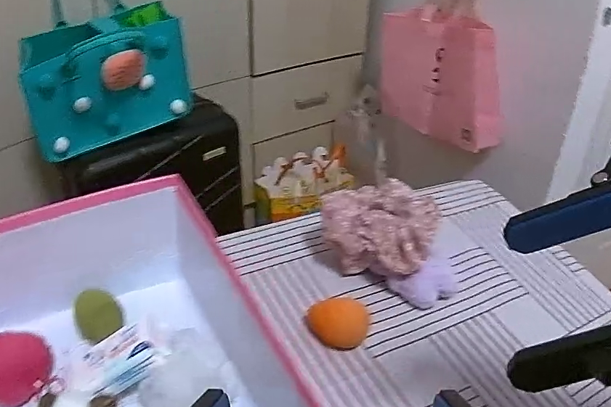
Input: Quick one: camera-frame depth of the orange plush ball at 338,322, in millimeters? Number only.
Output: 422
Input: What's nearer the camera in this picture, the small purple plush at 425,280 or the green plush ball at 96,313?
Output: green plush ball
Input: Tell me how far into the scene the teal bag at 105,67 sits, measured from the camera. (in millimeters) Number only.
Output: 791
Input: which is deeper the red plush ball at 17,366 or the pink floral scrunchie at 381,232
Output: pink floral scrunchie
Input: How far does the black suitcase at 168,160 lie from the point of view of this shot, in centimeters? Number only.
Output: 96.3
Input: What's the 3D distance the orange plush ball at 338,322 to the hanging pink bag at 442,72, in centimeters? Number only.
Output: 83.3
